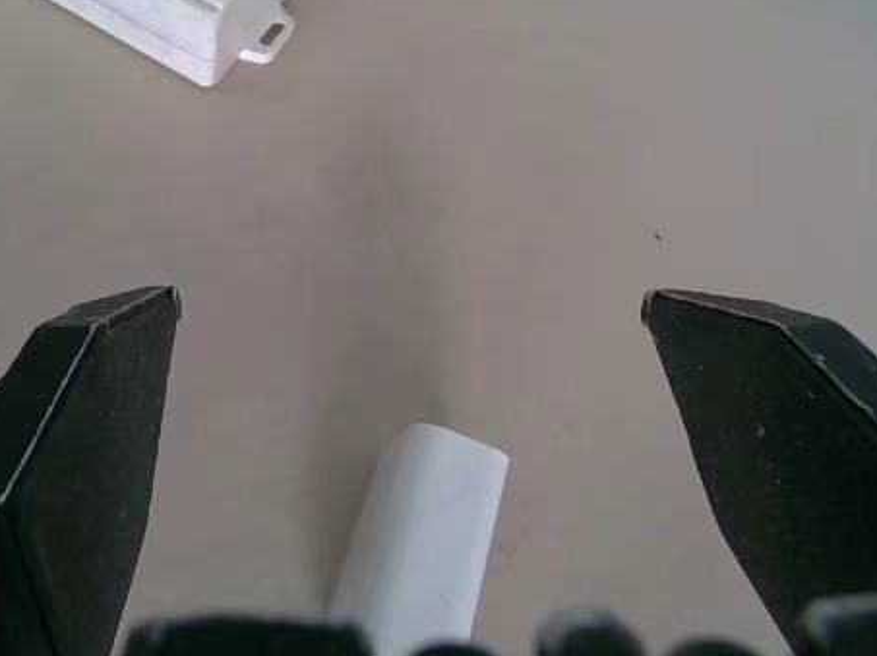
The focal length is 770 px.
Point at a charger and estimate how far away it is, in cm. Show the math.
Pixel: (421, 538)
Edge pixels: (354, 528), (485, 572)
Size in the image = sqrt((485 - 354)**2 + (572 - 528)**2) = 138 px
Real size ~ 3.1 cm
Distance = focal length * real size / size in the image = 770 * 3.1 / 138 = 17.3 cm
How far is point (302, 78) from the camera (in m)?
0.25
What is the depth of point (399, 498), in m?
0.17
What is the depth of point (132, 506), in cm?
8.2
